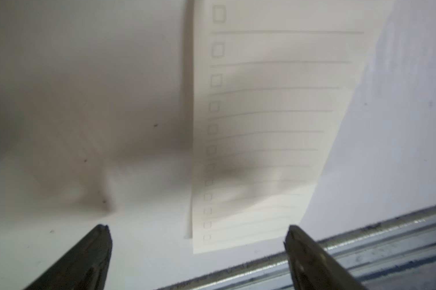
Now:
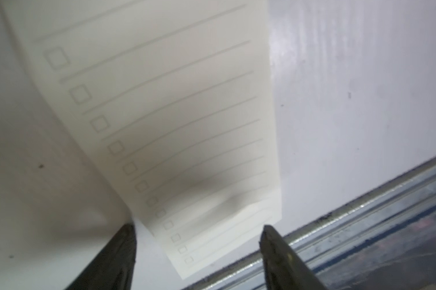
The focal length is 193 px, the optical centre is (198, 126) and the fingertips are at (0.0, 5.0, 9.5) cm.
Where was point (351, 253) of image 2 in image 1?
[392, 271]
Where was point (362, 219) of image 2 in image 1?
[411, 237]
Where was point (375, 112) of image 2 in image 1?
out of view
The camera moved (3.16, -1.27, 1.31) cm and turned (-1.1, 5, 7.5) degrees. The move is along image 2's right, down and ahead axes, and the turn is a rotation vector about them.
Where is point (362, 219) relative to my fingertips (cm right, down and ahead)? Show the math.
Match in image 1: (411, 237)
Lens distortion: small
With the camera's turn undone = (411, 237) rotated by (1.1, -5, -7.5) degrees = (386, 198)
Parallax in x = 386 − 362 = 24 px
Pixels from centre = 386 − 198 = 188 px
Depth = (focal length × move right − pixels from centre × move ahead) / parallax = (193 × 3.16 − 188 × 1.31) / 24 = (609.88 − 246.28) / 24 = 363.6 / 24 = 15.2 cm
Right of the camera ≈ 13.0 cm
Down from the camera ≈ 6.9 cm
Offset = (right, down, depth) − fingertips = (13.0, 6.9, 15.2) − (0.0, 5.0, 9.5) = (13.0, 1.9, 5.7) cm
Between the fingers? no
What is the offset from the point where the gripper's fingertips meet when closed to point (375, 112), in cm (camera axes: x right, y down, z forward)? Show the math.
Match in image 1: out of view, so can't triangulate
Estimated depth ≈ 9.7 cm
Right of the camera = (x − centre x) × depth / focal length = (375 − 198) × 9.7 / 193 = 8.9 cm
Down from the camera = (y − centre y) × depth / focal length = (112 − 126) × 9.7 / 193 = -0.7 cm
Offset = (right, down, depth) − fingertips = (8.9, -0.7, 9.7) − (0.0, 5.0, 9.5) = (8.9, -5.7, 0.2) cm
Between the fingers? no
